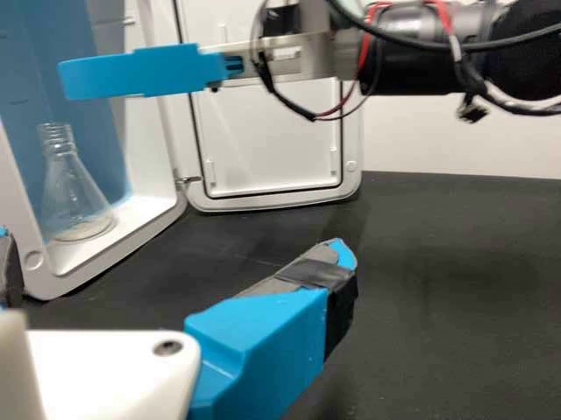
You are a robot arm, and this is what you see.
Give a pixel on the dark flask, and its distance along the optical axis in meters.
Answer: not visible
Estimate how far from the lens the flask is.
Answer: 0.477 metres
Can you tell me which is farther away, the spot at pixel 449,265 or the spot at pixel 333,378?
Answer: the spot at pixel 449,265
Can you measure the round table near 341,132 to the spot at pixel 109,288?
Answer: not visible
